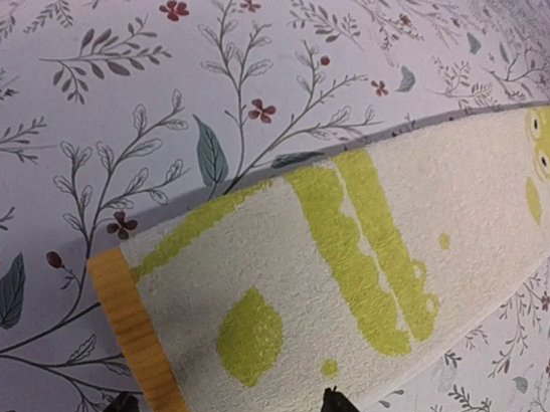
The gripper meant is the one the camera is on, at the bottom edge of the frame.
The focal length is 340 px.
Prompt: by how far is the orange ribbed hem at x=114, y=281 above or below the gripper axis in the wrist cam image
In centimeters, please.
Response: Estimate: 2.0 cm up.

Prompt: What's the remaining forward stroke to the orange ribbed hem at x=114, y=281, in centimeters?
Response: Roughly 3.9 cm ahead of the tips.

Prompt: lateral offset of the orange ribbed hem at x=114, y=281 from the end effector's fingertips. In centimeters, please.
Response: For the orange ribbed hem at x=114, y=281: 4.3 cm to the left.

